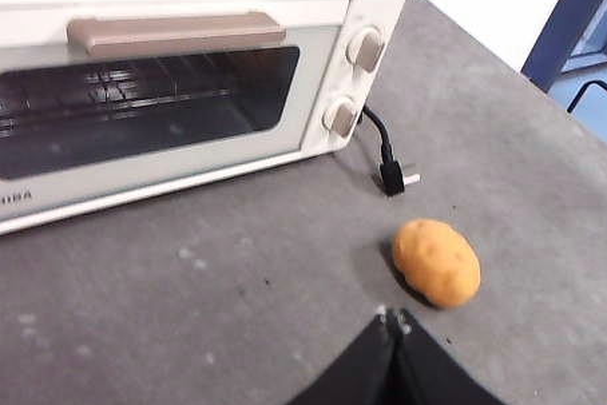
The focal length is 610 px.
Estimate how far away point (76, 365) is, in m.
0.403
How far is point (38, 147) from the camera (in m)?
0.397
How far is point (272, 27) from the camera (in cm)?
42.3
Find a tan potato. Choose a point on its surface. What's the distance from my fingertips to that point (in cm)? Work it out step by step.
Where the fingertips would meet: at (398, 352), depth ≈ 12.3 cm
Tan potato: at (435, 259), depth ≈ 52.7 cm
Forward = object depth - fingertip depth = 52.7 - 12.3 = 40.4 cm
Right of the fingertips ≈ 3.5 cm
Down from the fingertips ≈ 1.7 cm
Total distance = sqrt(forward^2 + right^2 + down^2) = sqrt(40.4^2 + 3.5^2 + 1.7^2) = 40.6 cm
